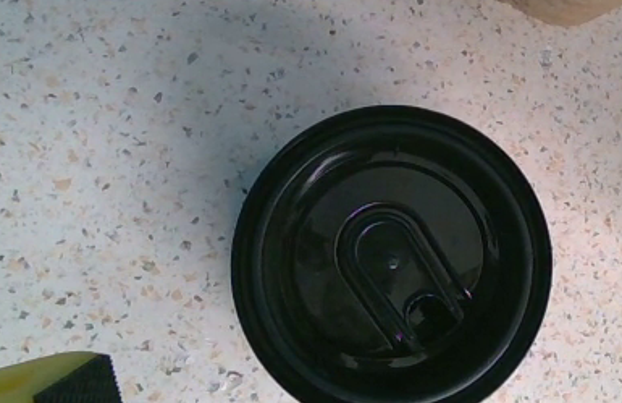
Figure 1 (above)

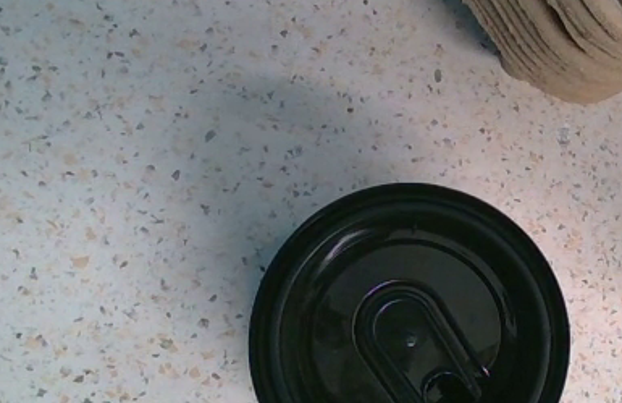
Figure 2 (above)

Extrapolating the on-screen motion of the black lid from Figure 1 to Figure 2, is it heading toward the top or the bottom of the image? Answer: The bottom.
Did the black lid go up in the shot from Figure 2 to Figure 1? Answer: Yes.
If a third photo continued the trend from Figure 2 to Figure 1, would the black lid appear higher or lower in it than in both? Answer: Higher.
